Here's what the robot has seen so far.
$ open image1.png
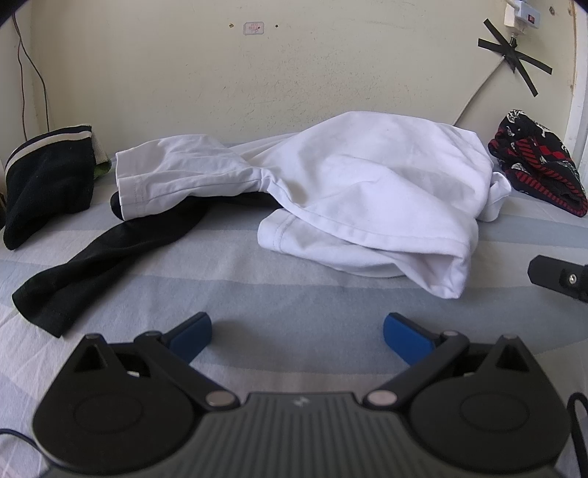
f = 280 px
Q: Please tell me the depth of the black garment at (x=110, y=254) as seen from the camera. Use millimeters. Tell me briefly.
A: Around 184 mm.
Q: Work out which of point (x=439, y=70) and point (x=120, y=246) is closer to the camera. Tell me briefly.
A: Looks like point (x=120, y=246).
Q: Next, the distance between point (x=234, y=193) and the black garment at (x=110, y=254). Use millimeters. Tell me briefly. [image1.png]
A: Just about 122 mm.
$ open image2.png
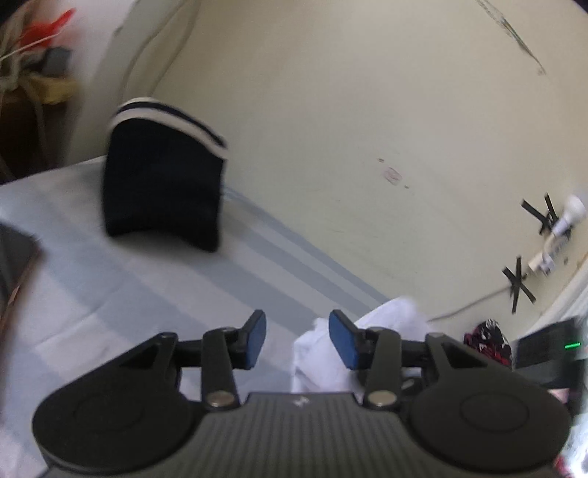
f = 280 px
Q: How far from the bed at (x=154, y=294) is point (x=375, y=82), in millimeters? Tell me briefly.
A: 563 mm
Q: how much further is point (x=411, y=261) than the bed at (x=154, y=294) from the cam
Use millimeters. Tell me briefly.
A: Around 352 mm, I think.
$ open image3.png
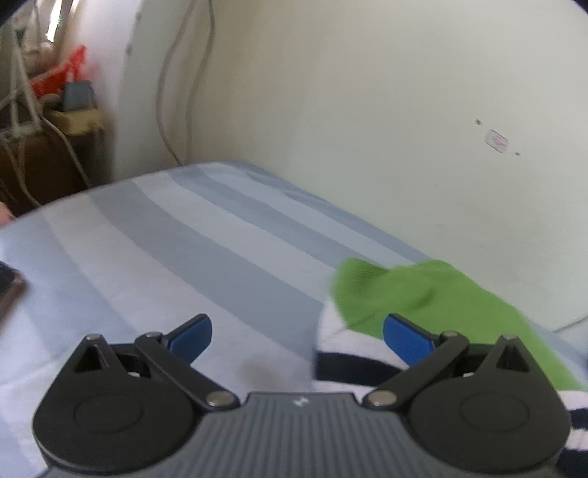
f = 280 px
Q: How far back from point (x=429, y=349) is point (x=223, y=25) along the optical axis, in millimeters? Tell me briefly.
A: Estimated 317 mm.
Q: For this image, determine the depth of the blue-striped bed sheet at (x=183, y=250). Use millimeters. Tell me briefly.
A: Estimated at 263 mm.
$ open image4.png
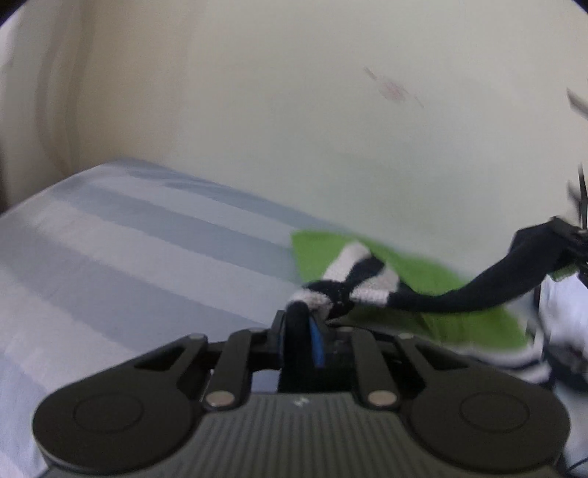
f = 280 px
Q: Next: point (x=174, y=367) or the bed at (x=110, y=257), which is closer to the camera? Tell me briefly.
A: Point (x=174, y=367) is closer to the camera.
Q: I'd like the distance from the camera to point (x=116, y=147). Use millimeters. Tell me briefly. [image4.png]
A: It's about 450 mm away.
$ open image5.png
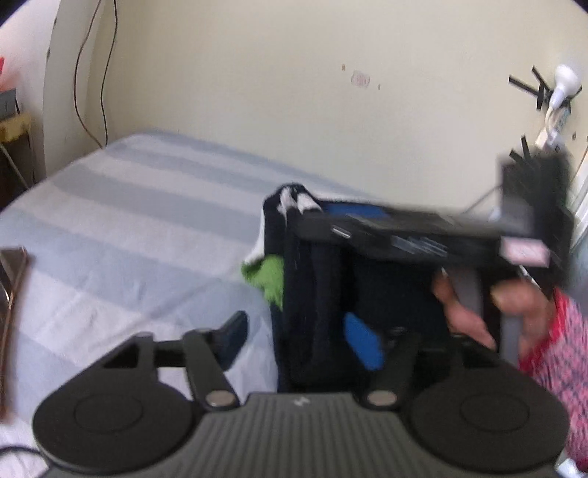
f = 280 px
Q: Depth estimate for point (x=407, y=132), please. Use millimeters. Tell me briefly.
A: Close to 525 mm.
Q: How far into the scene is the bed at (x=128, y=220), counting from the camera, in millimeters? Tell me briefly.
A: That's 277 mm.
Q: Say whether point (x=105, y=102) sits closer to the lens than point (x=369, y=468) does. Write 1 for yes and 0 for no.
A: 0
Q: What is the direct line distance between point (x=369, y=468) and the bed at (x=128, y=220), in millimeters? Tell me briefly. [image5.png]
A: Around 331 mm, point to point.
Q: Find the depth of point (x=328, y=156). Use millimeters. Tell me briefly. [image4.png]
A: Around 424 mm.
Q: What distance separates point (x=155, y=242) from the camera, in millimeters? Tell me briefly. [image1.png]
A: 208 mm or so.
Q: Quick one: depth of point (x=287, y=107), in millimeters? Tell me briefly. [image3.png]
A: 453 mm, roughly.
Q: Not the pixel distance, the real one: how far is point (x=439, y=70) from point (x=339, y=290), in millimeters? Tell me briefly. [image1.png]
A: approx 419 mm
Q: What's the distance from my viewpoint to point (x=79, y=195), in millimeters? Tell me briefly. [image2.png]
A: About 269 mm from the camera.
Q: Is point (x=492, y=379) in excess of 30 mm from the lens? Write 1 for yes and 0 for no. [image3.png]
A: 1
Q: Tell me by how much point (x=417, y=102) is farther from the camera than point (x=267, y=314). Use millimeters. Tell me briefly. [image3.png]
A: About 128 mm further away.
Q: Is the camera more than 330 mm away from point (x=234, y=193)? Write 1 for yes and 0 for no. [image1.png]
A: 0
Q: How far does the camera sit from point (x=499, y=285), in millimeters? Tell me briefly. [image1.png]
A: 180 mm from the camera.
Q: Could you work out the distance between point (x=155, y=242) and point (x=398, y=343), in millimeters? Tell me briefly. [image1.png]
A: approx 197 mm
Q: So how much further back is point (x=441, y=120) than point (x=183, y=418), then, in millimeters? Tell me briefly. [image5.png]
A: Around 450 mm, I think.
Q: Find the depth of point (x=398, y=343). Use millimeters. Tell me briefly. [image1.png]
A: 125 mm.
